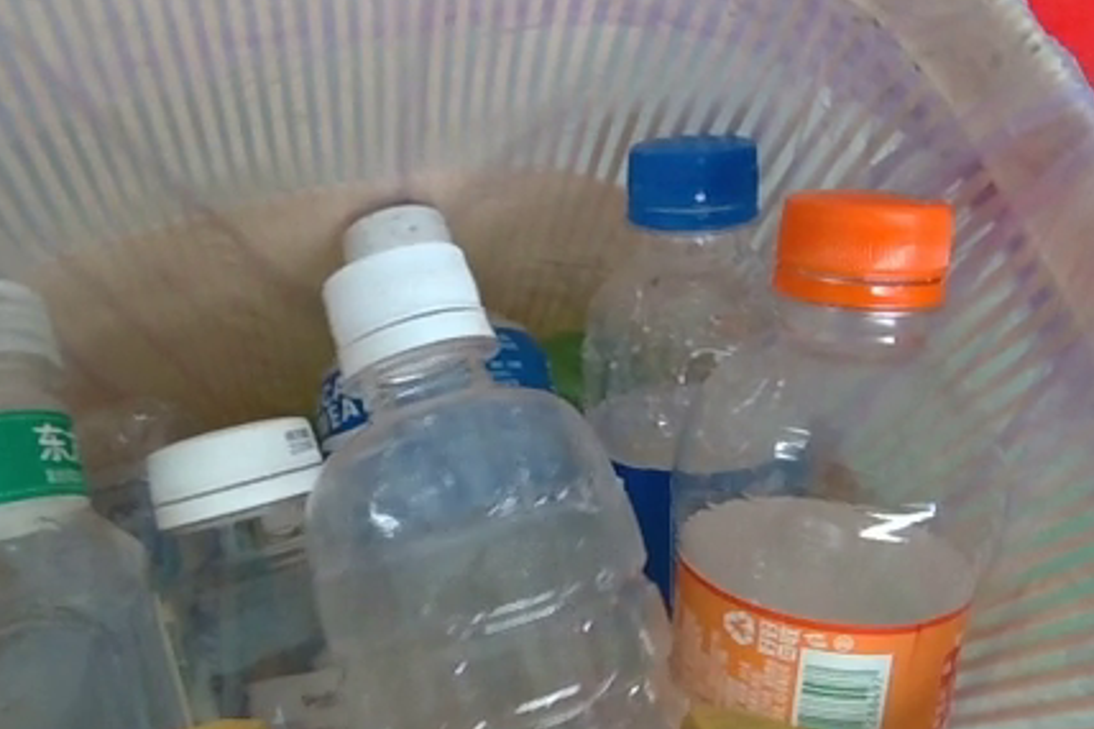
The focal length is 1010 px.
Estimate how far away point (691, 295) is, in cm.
23.3
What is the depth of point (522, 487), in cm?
18.2
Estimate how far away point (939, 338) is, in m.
0.198
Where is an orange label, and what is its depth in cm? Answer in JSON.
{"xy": [870, 689], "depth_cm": 17.9}
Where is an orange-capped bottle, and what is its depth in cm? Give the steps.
Position in the image: (837, 492)
Edge pixels: (689, 420), (1003, 502)
Size in pixels = sqrt((1003 - 689)^2 + (502 - 420)^2) = 325 px
Actual size: about 6.0 cm
Depth = focal length * actual size / size in pixels = 1010 * 6.0 / 325 = 18.6 cm
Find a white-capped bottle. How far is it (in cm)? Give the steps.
Position in the image: (492, 607)
Edge pixels: (345, 672), (656, 596)
Size in pixels = sqrt((656 - 345)^2 + (672 - 596)^2) = 320 px
Actual size: about 5.9 cm
Depth = focal length * actual size / size in pixels = 1010 * 5.9 / 320 = 18.6 cm
